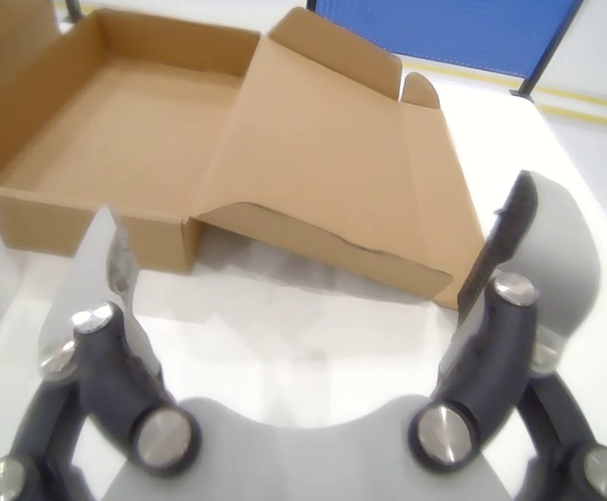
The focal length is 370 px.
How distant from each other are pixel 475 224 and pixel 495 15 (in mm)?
2273

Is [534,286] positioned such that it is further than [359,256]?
No

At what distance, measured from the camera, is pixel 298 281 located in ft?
1.03

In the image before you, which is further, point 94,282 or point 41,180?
point 41,180

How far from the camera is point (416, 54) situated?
7.130 ft

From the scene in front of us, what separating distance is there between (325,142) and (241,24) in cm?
218.7

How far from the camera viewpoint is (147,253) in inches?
11.16

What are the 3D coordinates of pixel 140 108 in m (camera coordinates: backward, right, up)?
(-0.413, -0.194, 0.164)

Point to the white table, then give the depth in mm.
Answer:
(323, 320), 298 mm

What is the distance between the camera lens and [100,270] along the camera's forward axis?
9.4 cm

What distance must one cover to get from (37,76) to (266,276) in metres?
0.32

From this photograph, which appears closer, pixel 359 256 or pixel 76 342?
pixel 76 342

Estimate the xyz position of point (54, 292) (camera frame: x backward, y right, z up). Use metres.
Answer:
(-0.284, -0.187, -0.031)

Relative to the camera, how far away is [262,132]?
32.8cm

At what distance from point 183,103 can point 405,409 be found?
0.45 metres

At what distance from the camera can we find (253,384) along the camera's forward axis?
26.6 centimetres

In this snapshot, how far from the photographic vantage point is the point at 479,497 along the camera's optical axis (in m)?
0.06

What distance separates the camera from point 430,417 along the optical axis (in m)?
0.06
